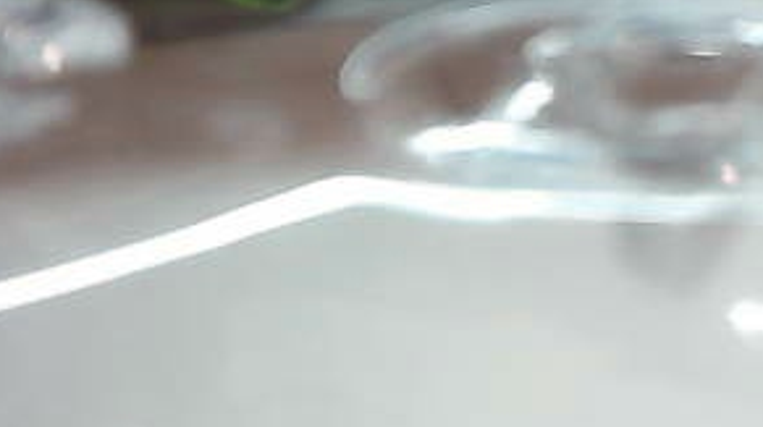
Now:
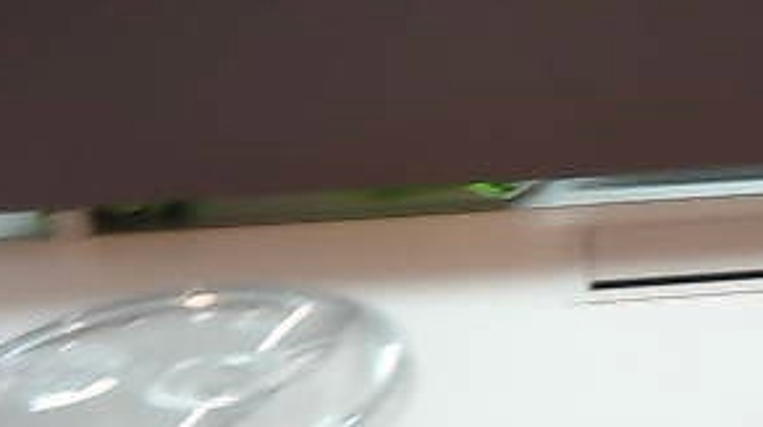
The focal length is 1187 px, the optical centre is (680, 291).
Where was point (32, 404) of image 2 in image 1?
out of view
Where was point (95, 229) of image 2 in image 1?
out of view
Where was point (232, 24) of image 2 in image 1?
out of view
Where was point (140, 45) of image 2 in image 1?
out of view
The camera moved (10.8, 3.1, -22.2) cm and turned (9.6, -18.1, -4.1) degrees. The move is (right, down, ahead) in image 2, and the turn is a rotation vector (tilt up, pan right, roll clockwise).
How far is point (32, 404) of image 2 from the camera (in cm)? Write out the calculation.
Match in image 1: out of view, so can't triangulate
Estimated depth ≈ 23.0 cm
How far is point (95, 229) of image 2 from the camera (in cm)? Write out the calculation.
Match in image 1: out of view, so can't triangulate
Estimated depth ≈ 74.1 cm
